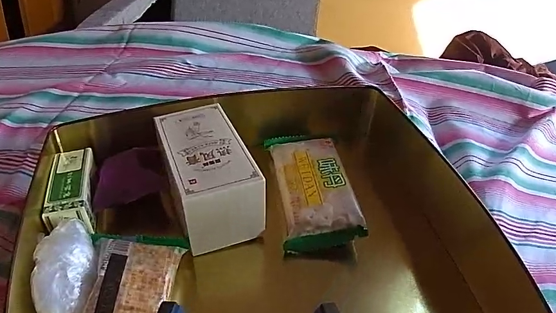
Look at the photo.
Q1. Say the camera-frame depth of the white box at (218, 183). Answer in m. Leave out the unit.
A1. 0.231

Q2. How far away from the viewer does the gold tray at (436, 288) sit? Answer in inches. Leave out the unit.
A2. 9.5

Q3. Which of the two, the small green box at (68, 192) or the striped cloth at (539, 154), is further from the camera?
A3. striped cloth

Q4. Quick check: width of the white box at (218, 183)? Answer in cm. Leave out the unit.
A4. 5.3

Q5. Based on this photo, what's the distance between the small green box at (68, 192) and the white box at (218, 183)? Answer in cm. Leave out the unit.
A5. 11.0

